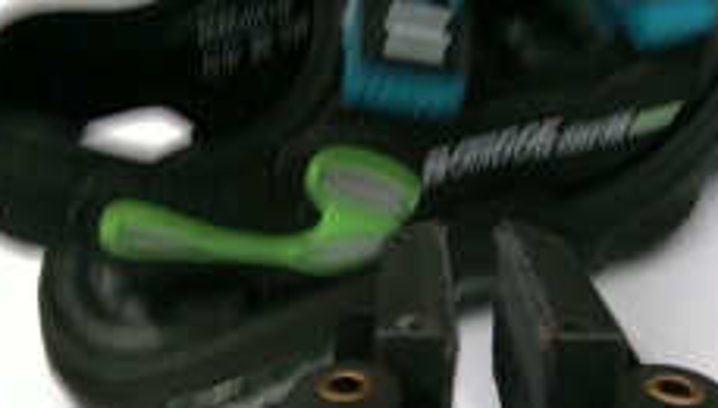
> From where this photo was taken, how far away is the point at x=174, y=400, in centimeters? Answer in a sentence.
The point at x=174, y=400 lies at roughly 13.7 cm from the camera.
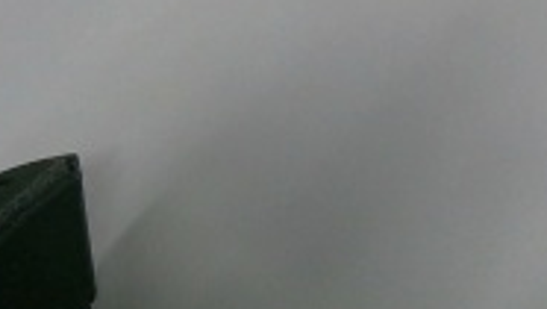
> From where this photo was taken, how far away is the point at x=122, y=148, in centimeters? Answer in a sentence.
The point at x=122, y=148 lies at roughly 11.9 cm from the camera.
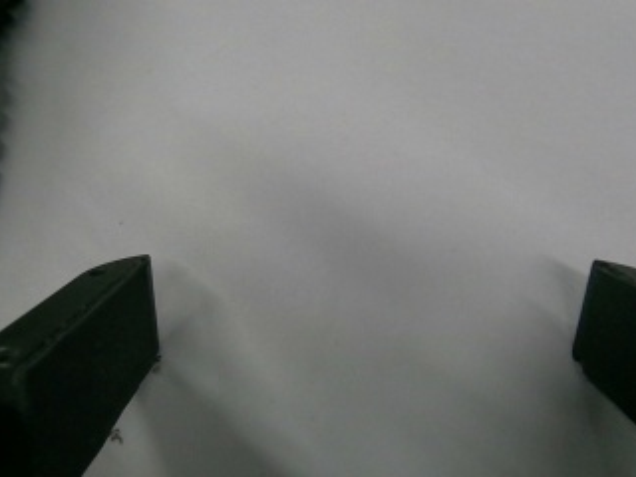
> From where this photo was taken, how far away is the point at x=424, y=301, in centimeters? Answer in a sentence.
The point at x=424, y=301 lies at roughly 11.2 cm from the camera.
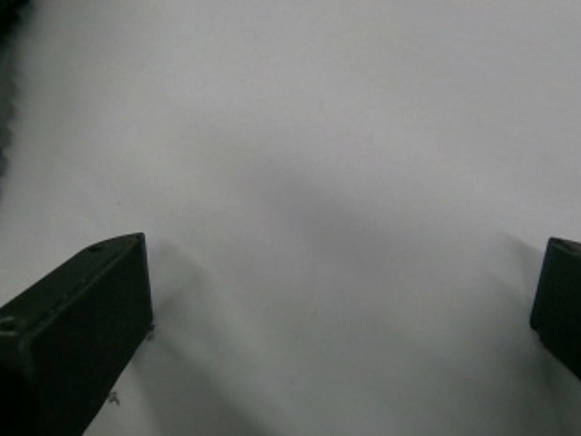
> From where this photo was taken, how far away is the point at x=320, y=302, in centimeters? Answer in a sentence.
The point at x=320, y=302 lies at roughly 10.9 cm from the camera.
